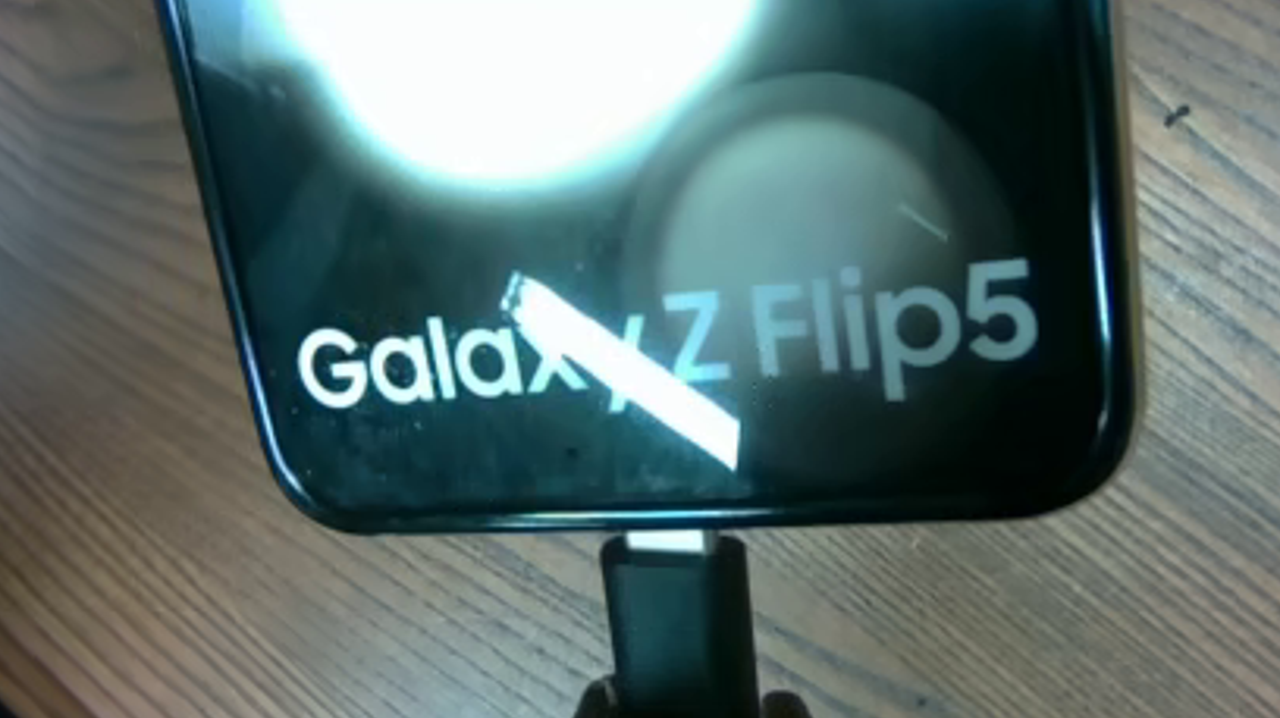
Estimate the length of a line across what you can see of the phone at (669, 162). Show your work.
Actual span ≈ 6.8 cm
Edge pixels: (199, 172), (1127, 154)
Span in the image = √((1127 - 199)² + (172 - 154)²) = 928 px
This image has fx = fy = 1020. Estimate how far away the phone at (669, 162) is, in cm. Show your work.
Distance = focal length × actual span / span in the image = 1020 × 6.8 / 928 = 7.5 cm
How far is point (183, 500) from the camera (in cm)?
32.5
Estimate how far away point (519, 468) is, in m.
0.08
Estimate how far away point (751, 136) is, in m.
0.07
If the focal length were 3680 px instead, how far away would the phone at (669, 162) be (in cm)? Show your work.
Distance = focal length × actual span / span in the image = 3680 × 6.8 / 928 = 27.0 cm
